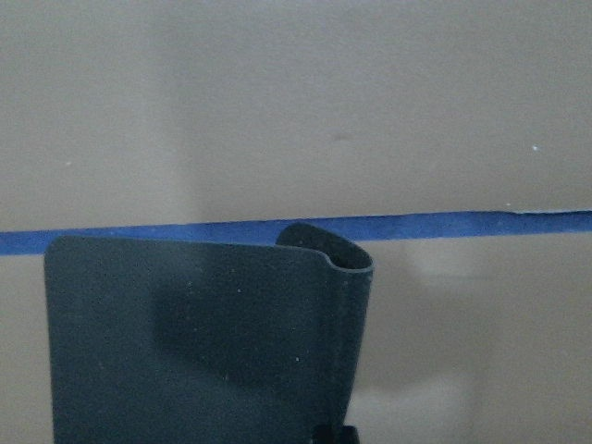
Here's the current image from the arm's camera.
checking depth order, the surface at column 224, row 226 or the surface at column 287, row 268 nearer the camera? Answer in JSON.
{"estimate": "surface at column 287, row 268"}

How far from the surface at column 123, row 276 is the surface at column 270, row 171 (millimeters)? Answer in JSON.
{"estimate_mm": 66}

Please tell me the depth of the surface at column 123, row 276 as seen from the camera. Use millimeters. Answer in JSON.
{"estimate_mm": 145}

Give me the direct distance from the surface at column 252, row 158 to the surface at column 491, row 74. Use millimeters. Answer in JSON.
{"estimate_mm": 95}

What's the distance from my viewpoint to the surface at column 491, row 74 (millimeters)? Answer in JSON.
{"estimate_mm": 158}

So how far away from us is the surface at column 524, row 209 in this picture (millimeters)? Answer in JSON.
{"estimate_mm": 164}

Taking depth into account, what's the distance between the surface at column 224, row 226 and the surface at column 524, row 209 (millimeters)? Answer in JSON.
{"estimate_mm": 117}

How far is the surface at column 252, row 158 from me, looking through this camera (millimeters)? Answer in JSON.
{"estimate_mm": 168}

